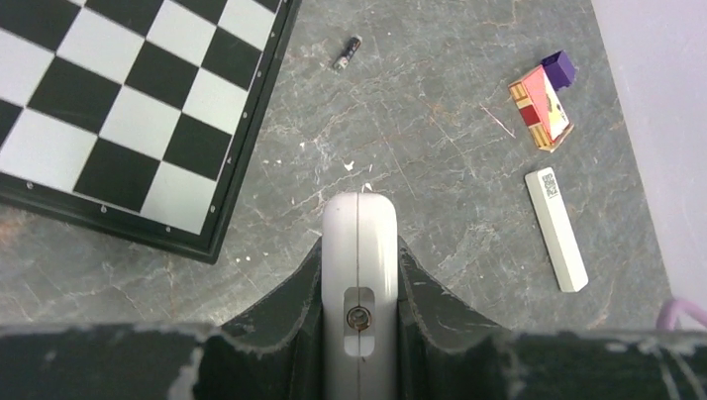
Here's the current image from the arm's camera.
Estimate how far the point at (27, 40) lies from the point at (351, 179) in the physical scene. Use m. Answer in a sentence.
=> Between the point at (351, 179) and the point at (27, 40), the distance is 0.23 m.
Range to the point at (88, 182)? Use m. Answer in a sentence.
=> From the viewpoint of this photo, the point at (88, 182) is 0.24 m away.
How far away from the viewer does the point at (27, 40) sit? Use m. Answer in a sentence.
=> Measured from the camera, the point at (27, 40) is 0.24 m away.
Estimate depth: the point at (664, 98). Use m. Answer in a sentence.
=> In camera coordinates, the point at (664, 98) has a depth of 0.70 m.
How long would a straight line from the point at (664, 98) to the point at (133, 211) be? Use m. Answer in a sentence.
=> The point at (664, 98) and the point at (133, 211) are 0.81 m apart.
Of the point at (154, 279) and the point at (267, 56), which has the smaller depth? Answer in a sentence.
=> Between the point at (154, 279) and the point at (267, 56), the one that comes first in depth is the point at (154, 279).
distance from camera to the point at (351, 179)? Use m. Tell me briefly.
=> The camera depth at the point at (351, 179) is 0.37 m.
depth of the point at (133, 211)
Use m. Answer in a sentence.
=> The point at (133, 211) appears at a camera distance of 0.25 m.
